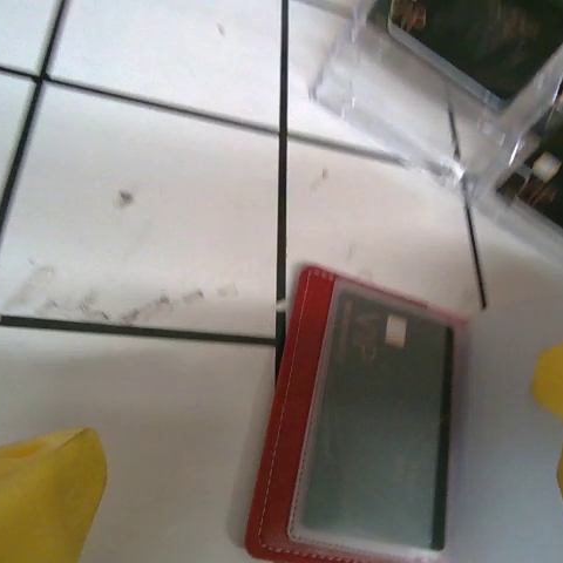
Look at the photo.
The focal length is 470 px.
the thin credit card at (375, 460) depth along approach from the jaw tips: 49 mm.
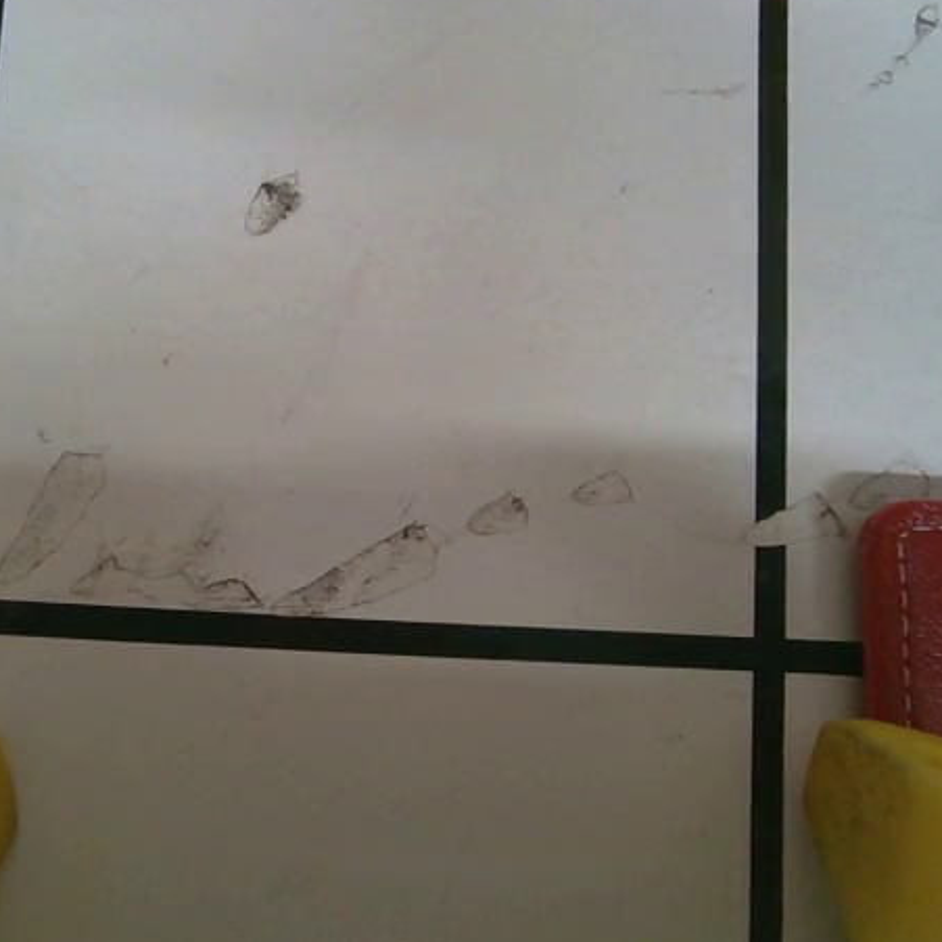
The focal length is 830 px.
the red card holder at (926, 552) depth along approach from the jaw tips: 11 mm.
